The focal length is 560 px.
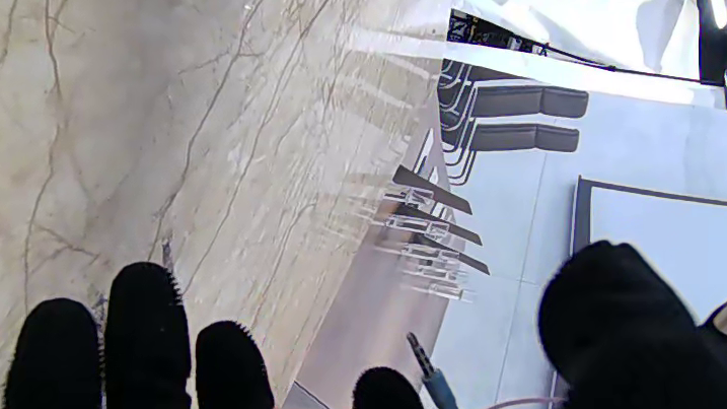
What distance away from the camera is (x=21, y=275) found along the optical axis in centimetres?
17.8

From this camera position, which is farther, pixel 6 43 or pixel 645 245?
pixel 645 245

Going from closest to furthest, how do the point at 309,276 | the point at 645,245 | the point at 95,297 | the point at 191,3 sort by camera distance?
the point at 95,297 → the point at 191,3 → the point at 309,276 → the point at 645,245

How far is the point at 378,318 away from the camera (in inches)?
29.31

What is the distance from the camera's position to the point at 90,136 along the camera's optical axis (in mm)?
200

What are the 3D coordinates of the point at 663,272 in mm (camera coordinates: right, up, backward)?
(454, -108, -914)

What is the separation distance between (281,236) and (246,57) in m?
0.168

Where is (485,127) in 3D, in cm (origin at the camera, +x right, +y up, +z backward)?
(24.0, 15.2, -119.7)

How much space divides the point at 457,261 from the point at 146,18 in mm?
708

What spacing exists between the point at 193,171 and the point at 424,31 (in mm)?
602

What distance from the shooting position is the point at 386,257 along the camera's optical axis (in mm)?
856

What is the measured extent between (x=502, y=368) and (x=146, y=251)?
22.37 inches

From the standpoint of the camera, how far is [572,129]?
1.199 metres

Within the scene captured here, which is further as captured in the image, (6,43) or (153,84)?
(153,84)

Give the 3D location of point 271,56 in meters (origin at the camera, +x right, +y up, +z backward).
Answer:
(-0.057, 0.088, -0.339)

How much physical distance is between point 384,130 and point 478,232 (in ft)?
0.983

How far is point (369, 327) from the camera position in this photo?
727 millimetres

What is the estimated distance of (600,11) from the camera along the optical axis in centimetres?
391.0

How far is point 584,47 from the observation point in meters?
3.850

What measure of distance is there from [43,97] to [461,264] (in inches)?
29.39

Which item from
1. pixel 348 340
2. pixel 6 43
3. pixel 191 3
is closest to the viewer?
pixel 6 43

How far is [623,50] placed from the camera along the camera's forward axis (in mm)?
3835

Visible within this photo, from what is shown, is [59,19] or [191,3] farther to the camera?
[191,3]
